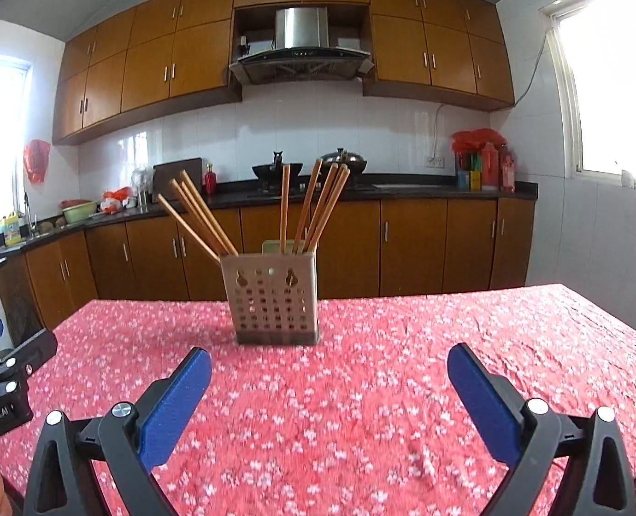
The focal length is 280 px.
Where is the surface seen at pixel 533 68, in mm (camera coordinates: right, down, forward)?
(1449, -1325, 1186)

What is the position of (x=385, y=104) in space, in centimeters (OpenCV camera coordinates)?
(48.0, -113.5, 183.3)

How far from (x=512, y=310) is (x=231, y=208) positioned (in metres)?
1.338

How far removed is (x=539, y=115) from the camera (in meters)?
1.294

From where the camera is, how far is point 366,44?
1.525 metres

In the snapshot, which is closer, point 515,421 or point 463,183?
point 515,421

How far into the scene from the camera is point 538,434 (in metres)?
0.046

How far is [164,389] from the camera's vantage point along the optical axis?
7.8 centimetres

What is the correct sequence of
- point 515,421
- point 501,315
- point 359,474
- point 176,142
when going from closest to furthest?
1. point 515,421
2. point 359,474
3. point 501,315
4. point 176,142

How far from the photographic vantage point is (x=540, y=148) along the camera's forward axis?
1.366m

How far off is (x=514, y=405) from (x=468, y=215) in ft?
5.596

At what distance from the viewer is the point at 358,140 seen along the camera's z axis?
6.233 feet

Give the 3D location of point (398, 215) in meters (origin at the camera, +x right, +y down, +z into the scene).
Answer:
(0.436, -0.233, 1.499)

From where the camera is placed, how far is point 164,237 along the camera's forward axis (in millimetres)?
1447

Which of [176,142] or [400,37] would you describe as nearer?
[400,37]

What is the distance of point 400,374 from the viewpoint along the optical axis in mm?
323

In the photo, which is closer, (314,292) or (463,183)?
(314,292)

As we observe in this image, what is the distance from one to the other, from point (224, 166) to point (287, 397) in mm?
1904

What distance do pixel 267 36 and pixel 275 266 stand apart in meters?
2.115

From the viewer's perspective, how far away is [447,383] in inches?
11.54

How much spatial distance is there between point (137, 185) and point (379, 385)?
2164mm

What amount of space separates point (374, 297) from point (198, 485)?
1520 millimetres

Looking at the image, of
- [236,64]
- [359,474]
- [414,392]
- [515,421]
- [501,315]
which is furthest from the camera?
[236,64]
